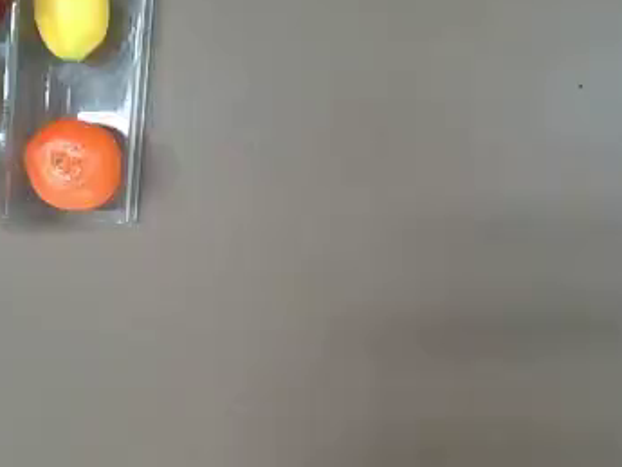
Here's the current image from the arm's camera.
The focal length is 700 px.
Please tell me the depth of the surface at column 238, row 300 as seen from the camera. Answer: It's about 64.8 centimeters away.
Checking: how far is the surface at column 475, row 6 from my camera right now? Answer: The camera is 62.7 centimeters from the surface at column 475, row 6.
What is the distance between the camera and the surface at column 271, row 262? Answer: 64.5 centimeters from the camera.
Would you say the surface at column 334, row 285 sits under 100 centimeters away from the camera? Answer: Yes
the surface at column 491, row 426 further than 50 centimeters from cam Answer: Yes
